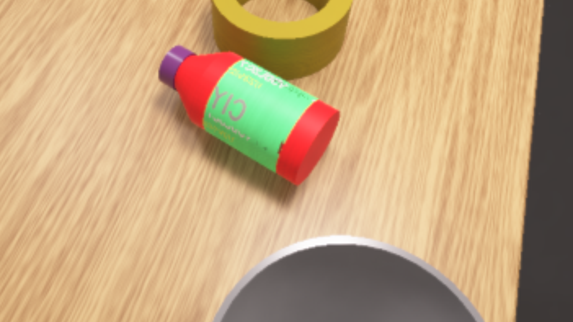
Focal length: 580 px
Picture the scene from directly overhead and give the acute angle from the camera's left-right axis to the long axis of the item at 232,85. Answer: 33 deg
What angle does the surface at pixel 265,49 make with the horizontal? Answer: 90 deg
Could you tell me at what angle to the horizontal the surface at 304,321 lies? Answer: 54 deg
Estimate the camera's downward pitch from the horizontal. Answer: 61 deg
